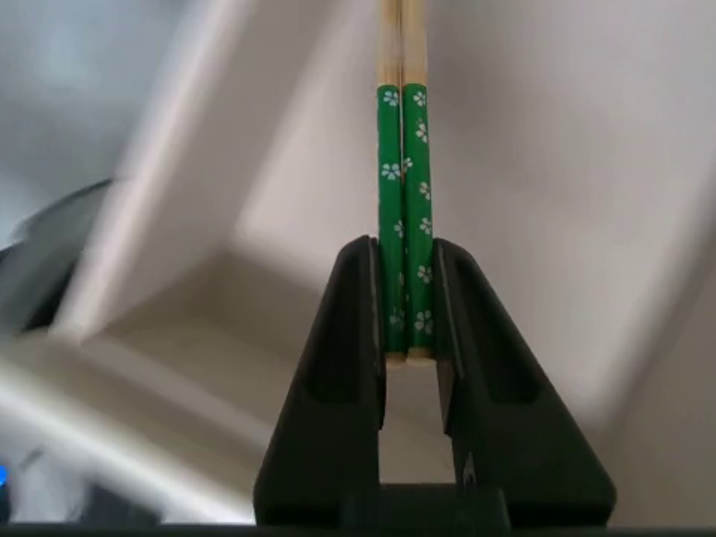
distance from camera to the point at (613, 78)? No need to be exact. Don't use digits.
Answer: thirty-three centimetres
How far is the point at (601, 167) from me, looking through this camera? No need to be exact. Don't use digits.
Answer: thirty-four centimetres
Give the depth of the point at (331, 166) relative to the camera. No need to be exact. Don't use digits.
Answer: thirty-six centimetres
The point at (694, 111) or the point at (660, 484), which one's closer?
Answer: the point at (660, 484)
